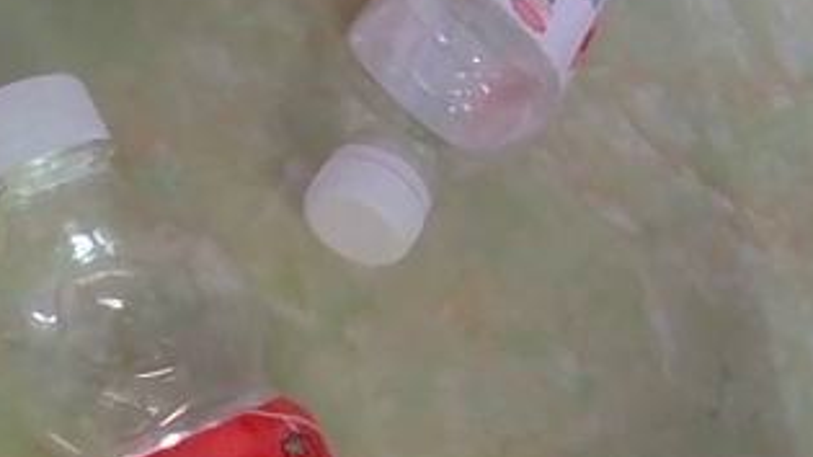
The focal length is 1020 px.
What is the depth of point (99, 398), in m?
0.22
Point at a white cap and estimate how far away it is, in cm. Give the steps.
Pixel: (37, 117)
Edges: (12, 83), (39, 155)
Size in the image = sqrt((39 - 12)^2 + (155 - 83)^2) = 77 px
True size ≈ 1.6 cm
Distance from the camera = focal length * true size / size in the image = 1020 * 1.6 / 77 = 21.2 cm
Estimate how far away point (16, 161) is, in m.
0.22
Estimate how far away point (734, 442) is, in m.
0.41
